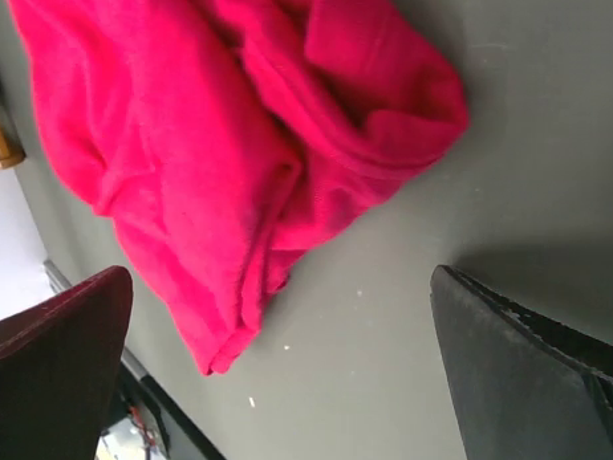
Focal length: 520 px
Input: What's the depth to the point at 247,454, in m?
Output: 0.379 meters.
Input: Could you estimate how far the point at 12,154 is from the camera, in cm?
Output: 56.1 centimeters.
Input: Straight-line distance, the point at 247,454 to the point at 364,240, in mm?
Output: 265 millimeters.
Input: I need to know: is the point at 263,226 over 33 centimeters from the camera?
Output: No.
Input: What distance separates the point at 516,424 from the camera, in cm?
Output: 9.7 centimeters.
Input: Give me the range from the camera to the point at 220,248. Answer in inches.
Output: 7.0 inches.
